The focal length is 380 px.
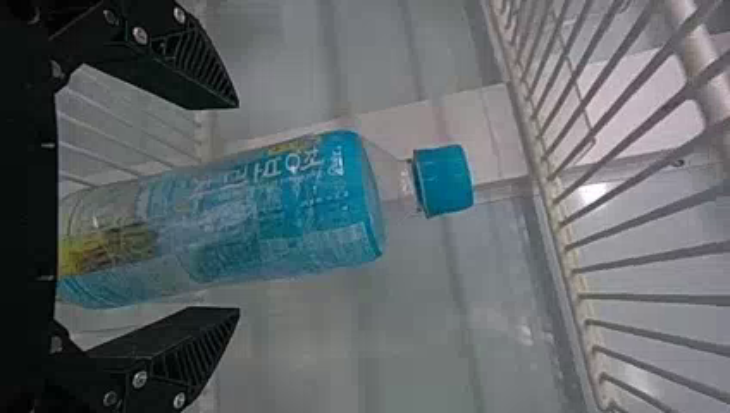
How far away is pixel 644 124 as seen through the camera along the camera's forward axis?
14.7 cm

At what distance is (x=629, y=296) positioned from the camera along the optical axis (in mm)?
186

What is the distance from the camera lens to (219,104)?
16.3 cm

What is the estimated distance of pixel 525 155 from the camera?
0.963ft

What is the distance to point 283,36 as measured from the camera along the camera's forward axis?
378 millimetres

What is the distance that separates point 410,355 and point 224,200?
0.675 feet

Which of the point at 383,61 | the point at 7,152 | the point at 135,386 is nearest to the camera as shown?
the point at 7,152

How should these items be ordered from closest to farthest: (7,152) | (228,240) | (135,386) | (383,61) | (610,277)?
(7,152) < (135,386) < (228,240) < (610,277) < (383,61)

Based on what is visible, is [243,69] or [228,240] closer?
[228,240]

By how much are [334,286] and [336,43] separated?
0.23 m

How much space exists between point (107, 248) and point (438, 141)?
23.9 cm

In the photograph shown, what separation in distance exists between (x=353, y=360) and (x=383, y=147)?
179 millimetres

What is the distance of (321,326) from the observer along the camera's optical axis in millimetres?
314

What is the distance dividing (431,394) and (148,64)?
0.928 feet

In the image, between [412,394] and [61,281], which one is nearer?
[61,281]

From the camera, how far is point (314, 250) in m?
0.16

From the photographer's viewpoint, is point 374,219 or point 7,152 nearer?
point 7,152

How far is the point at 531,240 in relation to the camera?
0.968 feet

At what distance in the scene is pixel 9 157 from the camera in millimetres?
73

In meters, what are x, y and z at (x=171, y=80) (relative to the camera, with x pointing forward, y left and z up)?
(0.136, 0.073, 0.046)

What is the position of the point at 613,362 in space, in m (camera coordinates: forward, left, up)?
(0.250, -0.164, -0.107)

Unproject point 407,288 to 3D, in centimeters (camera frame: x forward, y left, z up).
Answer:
(30.8, -3.0, -6.9)

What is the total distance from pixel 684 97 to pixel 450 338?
226 mm
